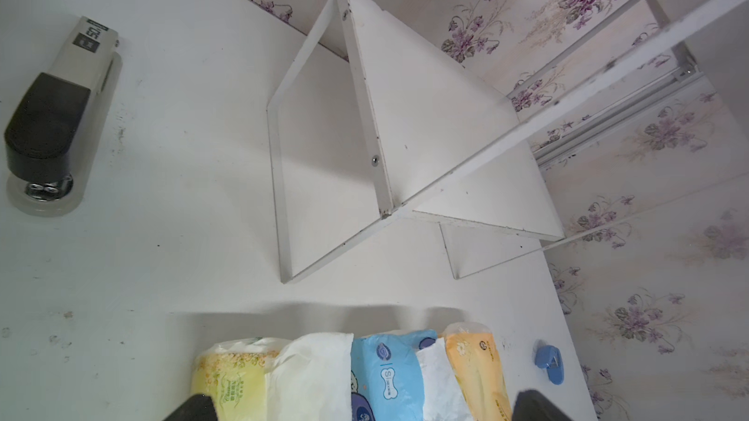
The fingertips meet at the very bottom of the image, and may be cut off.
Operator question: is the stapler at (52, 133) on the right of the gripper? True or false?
false
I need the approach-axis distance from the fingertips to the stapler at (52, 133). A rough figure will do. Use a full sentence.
Counting only the direction the gripper points, the stapler at (52, 133) is ahead of the jaw tips by 5 inches.
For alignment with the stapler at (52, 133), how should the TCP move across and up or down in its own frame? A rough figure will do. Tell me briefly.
Go 7 inches left and 2 inches up.
